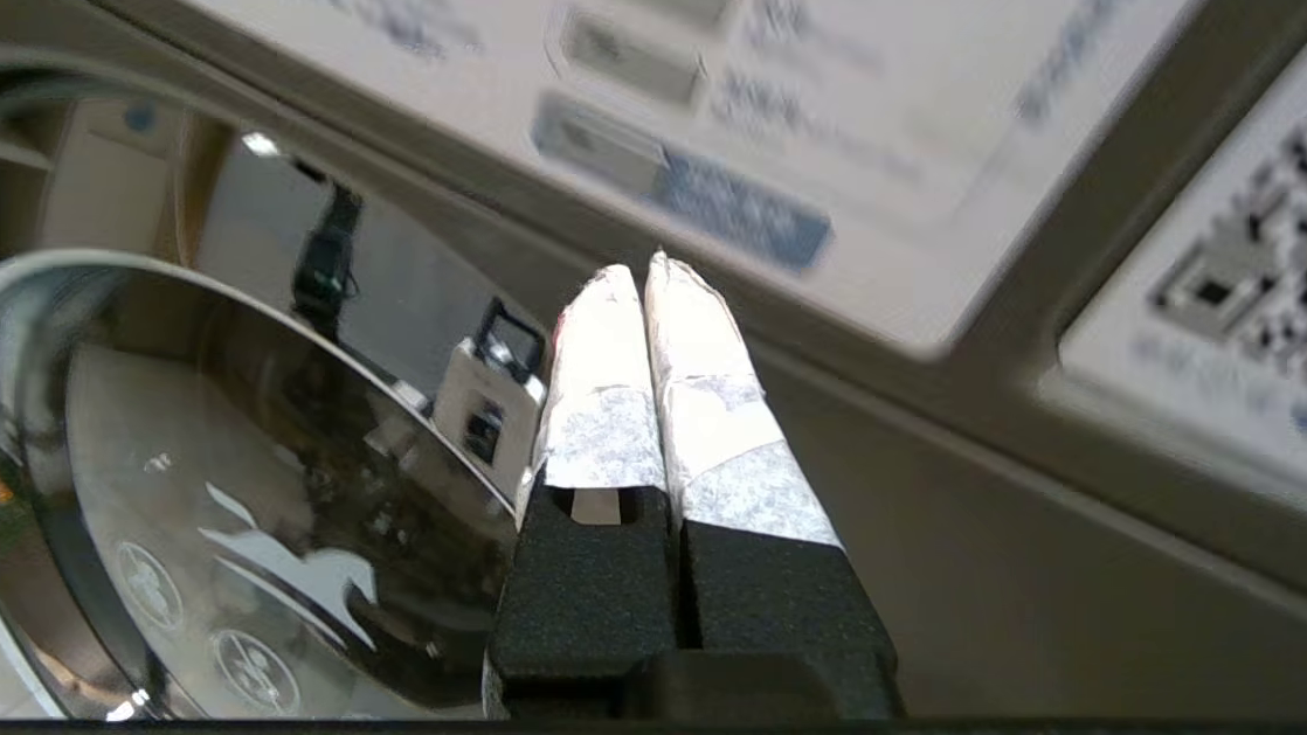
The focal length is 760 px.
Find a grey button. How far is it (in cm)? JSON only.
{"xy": [662, 73], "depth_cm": 15.3}
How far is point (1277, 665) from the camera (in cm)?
15.7
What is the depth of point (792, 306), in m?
0.17
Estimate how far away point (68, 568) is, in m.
0.45
